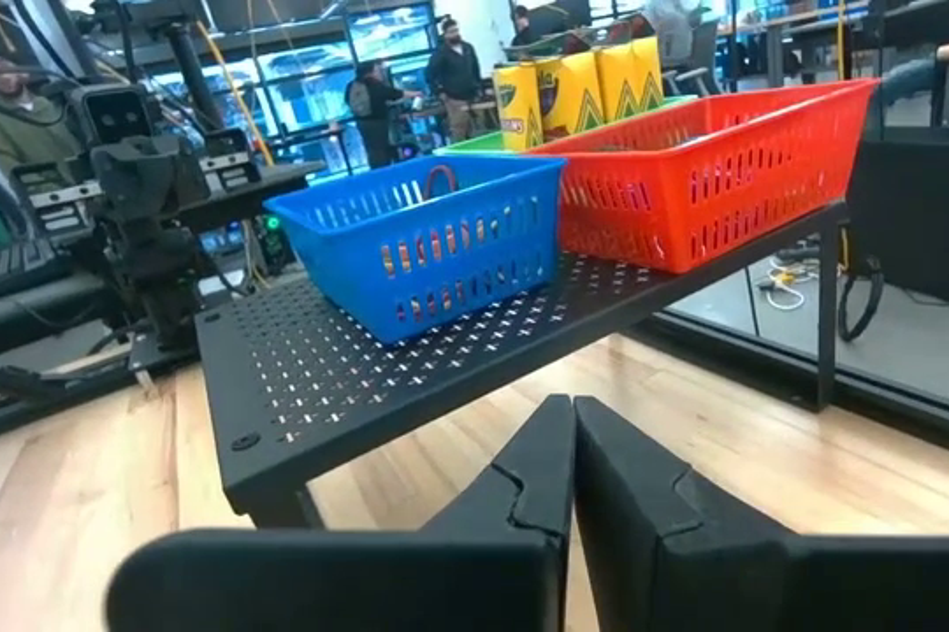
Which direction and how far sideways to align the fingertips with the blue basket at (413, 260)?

56 millimeters left

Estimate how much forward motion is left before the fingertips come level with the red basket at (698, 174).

136 millimeters

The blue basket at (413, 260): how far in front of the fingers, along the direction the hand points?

127 millimeters

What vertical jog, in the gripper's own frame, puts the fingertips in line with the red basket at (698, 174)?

30 millimeters up

